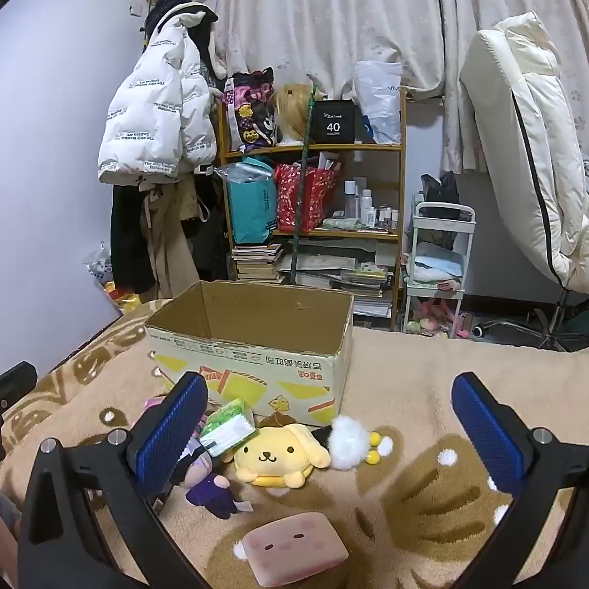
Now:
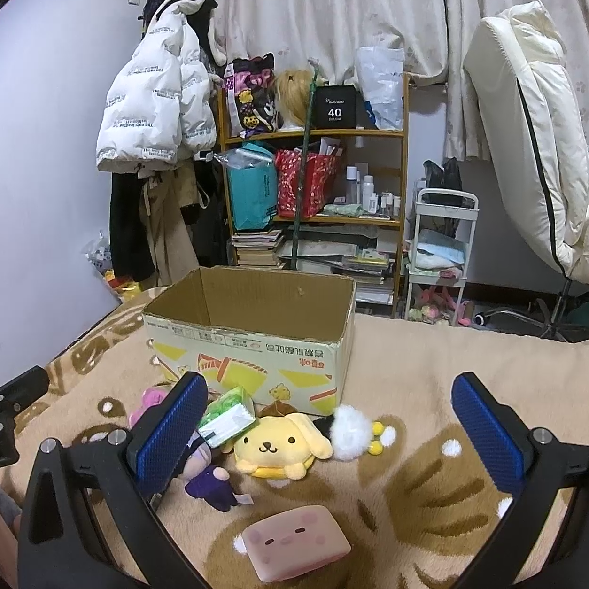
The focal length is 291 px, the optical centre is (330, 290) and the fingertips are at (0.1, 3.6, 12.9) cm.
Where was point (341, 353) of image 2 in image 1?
[339, 366]
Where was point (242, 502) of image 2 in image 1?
[242, 509]
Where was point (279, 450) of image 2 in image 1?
[278, 459]
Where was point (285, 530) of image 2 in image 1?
[284, 536]
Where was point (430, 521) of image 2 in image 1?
[427, 528]
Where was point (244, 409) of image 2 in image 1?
[244, 420]
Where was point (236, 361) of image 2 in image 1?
[237, 373]
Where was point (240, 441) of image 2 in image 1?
[240, 450]
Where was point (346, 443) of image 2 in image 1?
[344, 453]
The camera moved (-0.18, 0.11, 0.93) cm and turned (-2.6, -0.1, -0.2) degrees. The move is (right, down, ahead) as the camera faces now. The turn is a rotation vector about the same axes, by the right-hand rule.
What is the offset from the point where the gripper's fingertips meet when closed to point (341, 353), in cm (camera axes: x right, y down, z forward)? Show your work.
In image 1: (339, 366)
Lens distortion: small
Corrected for the turn = (339, 366) rotated by (2.6, 0.1, 0.2) degrees = (339, 352)
Parallax in x = 339 − 341 = -2 px, too small to triangulate
Depth ≈ 27.6 cm
Right of the camera = (x − centre x) × depth / focal length = (341 − 330) × 27.6 / 291 = 1.0 cm
Down from the camera = (y − centre y) × depth / focal length = (353 − 290) × 27.6 / 291 = 6.0 cm
Offset = (right, down, depth) − fingertips = (1.0, 6.0, 27.6) − (0.1, 3.6, 12.9) = (0.9, 2.4, 14.7) cm
Between the fingers? no
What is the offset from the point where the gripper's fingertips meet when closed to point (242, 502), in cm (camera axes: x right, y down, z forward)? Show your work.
In image 1: (242, 509)
Lens distortion: too large to triangulate
Depth ≈ 20.0 cm
Right of the camera ≈ -7.9 cm
Down from the camera ≈ 18.9 cm
Offset = (right, down, depth) − fingertips = (-7.9, 18.9, 20.0) − (0.1, 3.6, 12.9) = (-8.0, 15.3, 7.1) cm
Between the fingers? no
